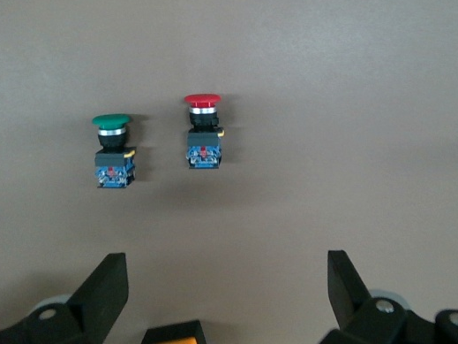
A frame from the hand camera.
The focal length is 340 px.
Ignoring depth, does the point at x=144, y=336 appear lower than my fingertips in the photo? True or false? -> True
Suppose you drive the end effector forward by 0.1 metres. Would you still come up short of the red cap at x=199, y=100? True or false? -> True
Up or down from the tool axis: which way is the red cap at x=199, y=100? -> Up
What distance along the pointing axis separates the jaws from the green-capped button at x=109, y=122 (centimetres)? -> 20.1 centimetres
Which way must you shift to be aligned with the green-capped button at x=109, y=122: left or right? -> Left
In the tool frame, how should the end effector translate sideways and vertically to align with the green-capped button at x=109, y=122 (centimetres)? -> Left 13.4 centimetres and up 4.8 centimetres
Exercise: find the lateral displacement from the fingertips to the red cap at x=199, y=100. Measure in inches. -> Left 1.5 inches
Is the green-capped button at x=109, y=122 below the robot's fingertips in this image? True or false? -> False
